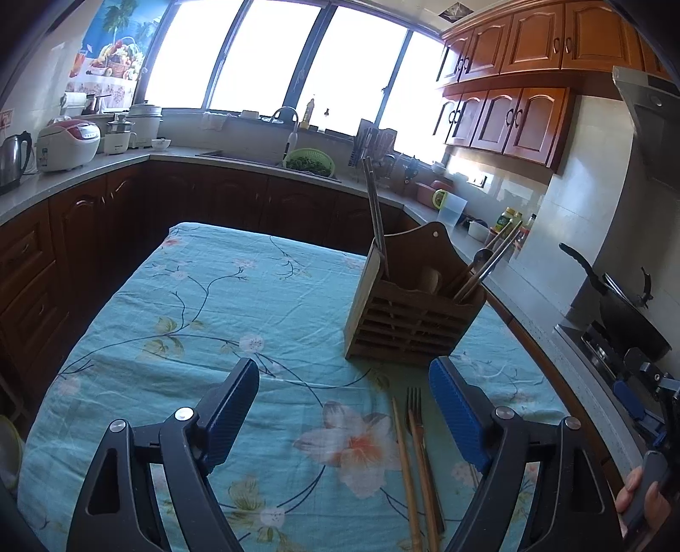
Q1. Give the pixel coordinates of the floral blue tablecloth. (Use 'can't see it' if it's out of view.)
A1. (212,305)

Q2. distance from camera to the spot at pixel (313,263)? [inches]
A2. approx. 20.1 in

Q3. How do the spot at pixel (490,119) and the spot at pixel (474,275) compare, which is closer to the camera?
A3. the spot at pixel (474,275)

Q4. Where in the image can you see a wooden utensil holder? (Use 'can't see it' if it's out of view.)
A4. (409,314)

Q5. Which of the fork and the spot at pixel (285,95) is at the greater distance from the camera? (Use 'can't see it' if it's out of view.)
A5. the spot at pixel (285,95)

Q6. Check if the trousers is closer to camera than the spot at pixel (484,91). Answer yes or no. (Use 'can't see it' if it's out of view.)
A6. can't see it

